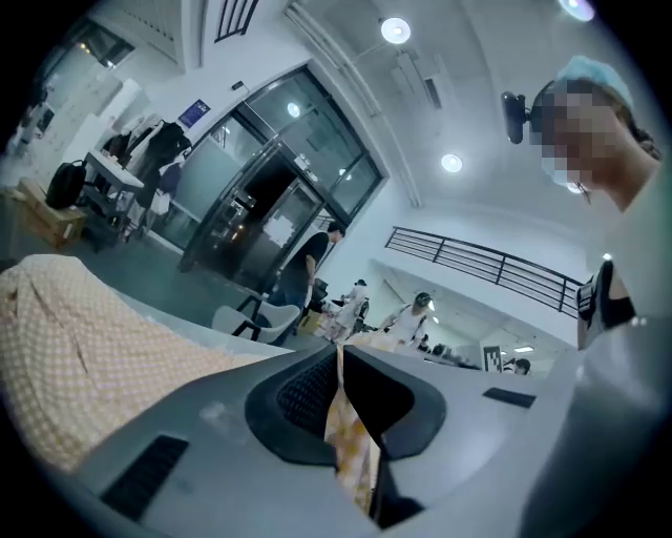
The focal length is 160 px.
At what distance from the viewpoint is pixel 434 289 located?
3581 millimetres

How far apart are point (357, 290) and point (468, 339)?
5121 mm

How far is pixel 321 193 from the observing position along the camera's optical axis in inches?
126.30

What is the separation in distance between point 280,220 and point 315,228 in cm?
82.8

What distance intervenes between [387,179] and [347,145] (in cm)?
143.4

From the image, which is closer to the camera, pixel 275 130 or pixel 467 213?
pixel 275 130

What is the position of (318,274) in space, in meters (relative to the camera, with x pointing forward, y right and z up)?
(3.656, -0.480, -0.142)

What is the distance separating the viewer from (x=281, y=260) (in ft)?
10.474

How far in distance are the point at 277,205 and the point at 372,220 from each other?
2.350 metres

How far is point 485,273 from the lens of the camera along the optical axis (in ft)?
8.609

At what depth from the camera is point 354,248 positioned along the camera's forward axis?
3915 millimetres

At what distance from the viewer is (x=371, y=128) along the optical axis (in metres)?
2.990

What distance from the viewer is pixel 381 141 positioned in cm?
325.6

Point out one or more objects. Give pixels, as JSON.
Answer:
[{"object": "cloth", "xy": [352, 447]}]

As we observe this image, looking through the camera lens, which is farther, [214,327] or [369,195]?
[369,195]

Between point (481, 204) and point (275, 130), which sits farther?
point (481, 204)

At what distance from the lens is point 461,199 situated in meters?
3.429

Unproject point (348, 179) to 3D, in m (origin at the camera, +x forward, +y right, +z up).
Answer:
(3.591, 0.213, 2.200)
